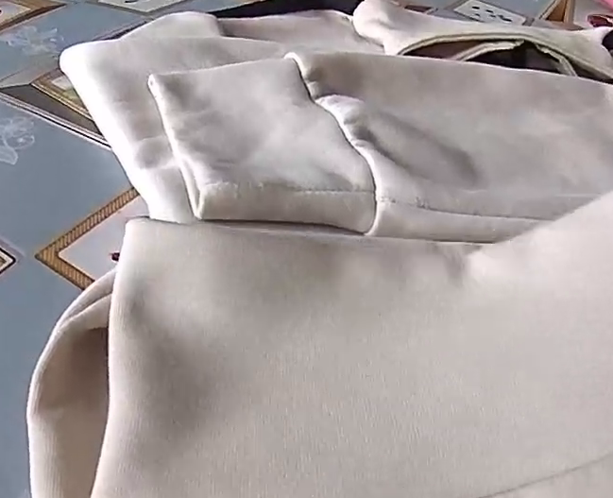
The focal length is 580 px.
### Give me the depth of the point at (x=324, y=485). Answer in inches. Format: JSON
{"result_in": 4.8}

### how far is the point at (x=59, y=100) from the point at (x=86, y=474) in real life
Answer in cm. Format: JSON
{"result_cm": 22.2}

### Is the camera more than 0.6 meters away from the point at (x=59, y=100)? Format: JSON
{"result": false}

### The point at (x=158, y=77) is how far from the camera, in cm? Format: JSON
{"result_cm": 26.0}

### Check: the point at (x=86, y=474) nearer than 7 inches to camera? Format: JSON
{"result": true}

